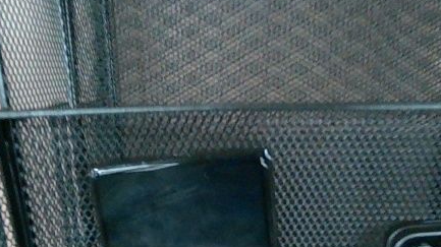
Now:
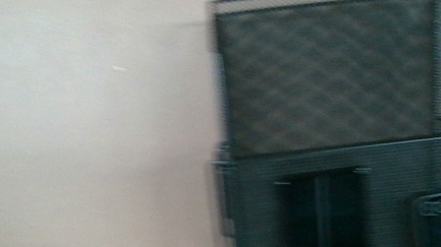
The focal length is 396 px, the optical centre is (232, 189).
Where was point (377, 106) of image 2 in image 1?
[362, 62]
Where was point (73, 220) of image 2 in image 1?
out of view
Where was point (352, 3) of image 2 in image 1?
out of view
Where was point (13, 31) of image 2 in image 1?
out of view
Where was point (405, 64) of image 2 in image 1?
out of view
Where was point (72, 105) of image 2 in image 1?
out of view
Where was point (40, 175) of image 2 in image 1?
out of view
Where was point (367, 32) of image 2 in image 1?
out of view
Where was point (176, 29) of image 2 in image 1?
out of view
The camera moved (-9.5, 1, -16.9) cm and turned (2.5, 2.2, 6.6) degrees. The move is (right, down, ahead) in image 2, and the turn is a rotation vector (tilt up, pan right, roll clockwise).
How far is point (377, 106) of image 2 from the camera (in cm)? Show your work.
Match in image 1: (362, 62)
Lens distortion: small
Corrected for the turn = (362, 62) rotated by (-2.5, -2.2, -6.6) degrees = (330, 69)
Disparity in x = 330 - 377 = -47 px
Pixels from centre = 330 - 232 = 98 px
Depth = (focal length * move right - pixels from centre * move ahead) / disparity = (396 * (-9.5) - 98 * (-16.9)) / (-47) = (-3762 - (-1656.2)) / (-47) = -2105.8 / (-47) = 44.8 cm
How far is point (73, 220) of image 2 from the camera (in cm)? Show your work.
Match in image 1: out of view, so can't triangulate
Depth ≈ 46.4 cm
